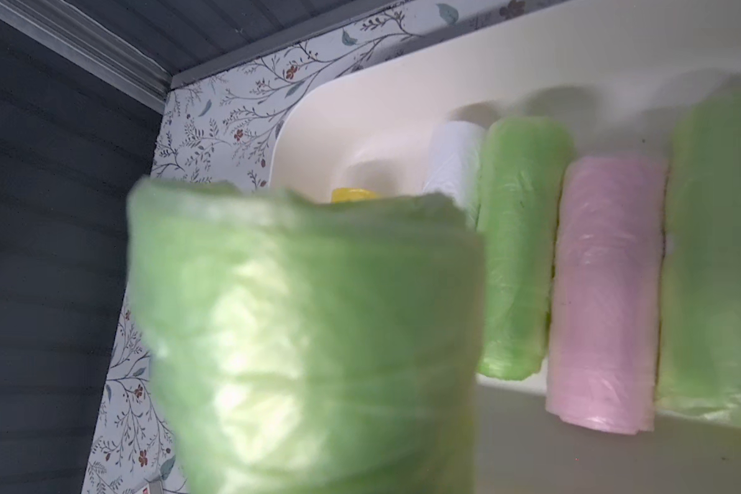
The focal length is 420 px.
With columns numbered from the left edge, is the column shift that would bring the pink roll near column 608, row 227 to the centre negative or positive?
Negative.
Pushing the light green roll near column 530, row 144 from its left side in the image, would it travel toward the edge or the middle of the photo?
The edge.
